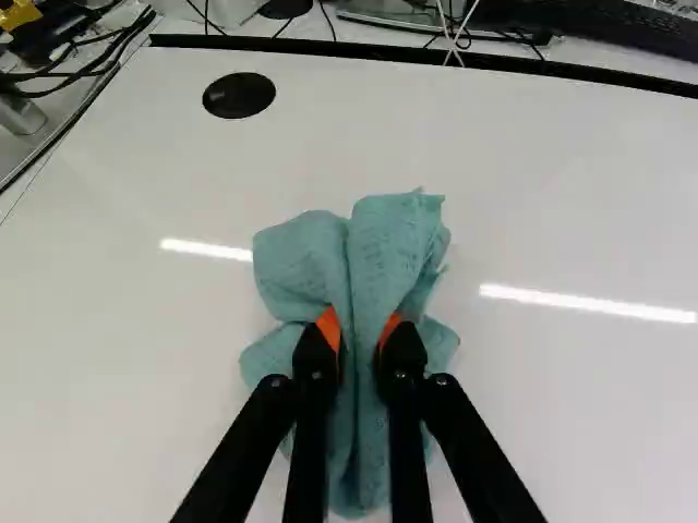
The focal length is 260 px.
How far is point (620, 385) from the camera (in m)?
0.187
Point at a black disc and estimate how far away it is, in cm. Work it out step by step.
Pixel: (238, 95)
Edge pixels: (203, 95), (275, 95)
Span in the image = 275 - 203 = 72 px
True span ≈ 8.8 cm
Distance from the camera = focal length * true span / span in the image = 260 * 8.8 / 72 = 31.8 cm
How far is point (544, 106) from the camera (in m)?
0.312
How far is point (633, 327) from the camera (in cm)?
20.5
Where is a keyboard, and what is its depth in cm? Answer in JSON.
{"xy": [622, 22], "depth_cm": 34.3}
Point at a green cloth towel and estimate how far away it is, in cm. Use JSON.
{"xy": [369, 266], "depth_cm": 15.3}
